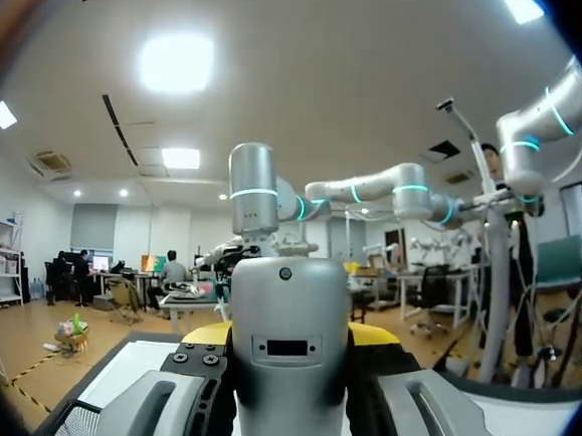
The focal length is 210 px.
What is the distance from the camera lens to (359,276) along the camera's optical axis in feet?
14.110

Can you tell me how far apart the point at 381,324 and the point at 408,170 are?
2.960 metres

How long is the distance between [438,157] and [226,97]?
3242 millimetres

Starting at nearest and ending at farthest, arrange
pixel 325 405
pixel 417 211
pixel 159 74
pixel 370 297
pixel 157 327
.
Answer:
pixel 325 405 → pixel 417 211 → pixel 159 74 → pixel 157 327 → pixel 370 297

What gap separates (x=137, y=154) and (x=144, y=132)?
65.1cm

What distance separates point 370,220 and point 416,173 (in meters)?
4.789

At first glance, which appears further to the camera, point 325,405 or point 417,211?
point 417,211

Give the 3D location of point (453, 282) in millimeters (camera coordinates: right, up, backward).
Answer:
(2268, -856, -2223)

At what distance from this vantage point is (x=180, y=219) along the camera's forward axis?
14.801ft

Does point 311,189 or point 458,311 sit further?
point 458,311

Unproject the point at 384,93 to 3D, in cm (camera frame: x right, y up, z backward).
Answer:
(95.4, 131.2, -178.8)

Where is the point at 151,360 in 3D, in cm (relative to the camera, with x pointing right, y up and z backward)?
(-33.3, -32.5, -33.4)

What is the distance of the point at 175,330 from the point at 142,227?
4.006 m

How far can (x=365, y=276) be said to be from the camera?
4.106m

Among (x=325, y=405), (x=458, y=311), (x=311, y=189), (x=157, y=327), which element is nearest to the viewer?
(x=325, y=405)

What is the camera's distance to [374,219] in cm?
507.6

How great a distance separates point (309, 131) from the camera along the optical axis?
8.417 feet

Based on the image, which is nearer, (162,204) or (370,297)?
(370,297)

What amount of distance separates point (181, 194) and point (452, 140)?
16.604 feet

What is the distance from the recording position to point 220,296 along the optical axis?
36.0 centimetres

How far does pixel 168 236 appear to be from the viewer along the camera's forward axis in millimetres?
4315

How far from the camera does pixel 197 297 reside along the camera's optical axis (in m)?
1.418

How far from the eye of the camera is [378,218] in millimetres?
5039
